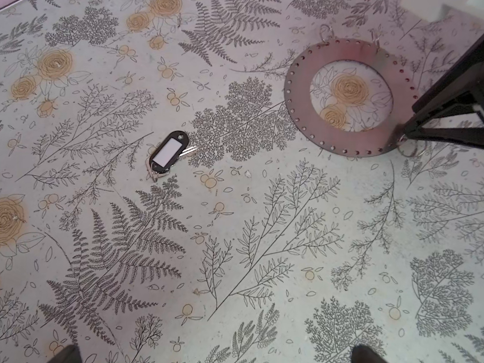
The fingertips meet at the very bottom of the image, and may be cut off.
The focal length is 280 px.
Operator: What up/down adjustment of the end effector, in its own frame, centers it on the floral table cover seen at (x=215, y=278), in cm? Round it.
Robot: Go 7 cm down.
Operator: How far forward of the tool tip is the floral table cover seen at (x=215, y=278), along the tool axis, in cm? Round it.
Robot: Around 12 cm forward.
